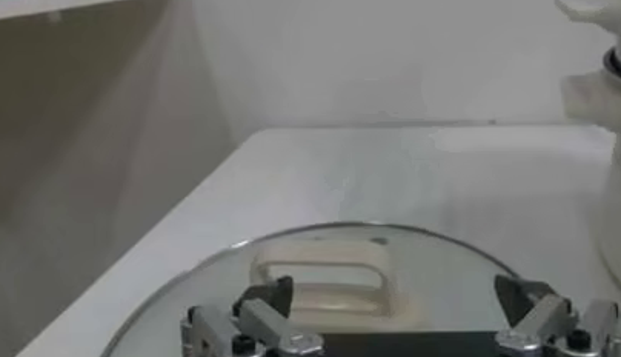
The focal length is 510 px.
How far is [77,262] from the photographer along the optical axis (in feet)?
3.025

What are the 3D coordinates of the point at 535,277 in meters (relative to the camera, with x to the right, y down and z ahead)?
(0.165, 0.073, 0.354)

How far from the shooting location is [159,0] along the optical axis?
2.289ft

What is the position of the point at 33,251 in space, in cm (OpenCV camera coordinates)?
(-47.3, 12.5, 92.8)

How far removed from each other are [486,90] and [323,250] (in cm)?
43.9

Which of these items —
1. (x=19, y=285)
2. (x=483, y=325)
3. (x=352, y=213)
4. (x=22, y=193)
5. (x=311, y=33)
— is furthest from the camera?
(x=19, y=285)

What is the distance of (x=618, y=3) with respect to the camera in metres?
0.253

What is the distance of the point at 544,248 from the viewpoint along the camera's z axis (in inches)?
15.21

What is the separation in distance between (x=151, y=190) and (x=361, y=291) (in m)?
0.601

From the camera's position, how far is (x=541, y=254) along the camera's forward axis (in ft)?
1.241

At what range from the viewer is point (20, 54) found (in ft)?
2.533

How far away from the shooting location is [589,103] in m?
0.298

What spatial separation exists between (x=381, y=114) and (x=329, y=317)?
0.433 m

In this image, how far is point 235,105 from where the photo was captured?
73.7 centimetres

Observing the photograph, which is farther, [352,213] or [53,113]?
[53,113]

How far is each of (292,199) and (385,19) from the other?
277 mm

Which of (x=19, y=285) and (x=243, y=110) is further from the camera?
(x=19, y=285)
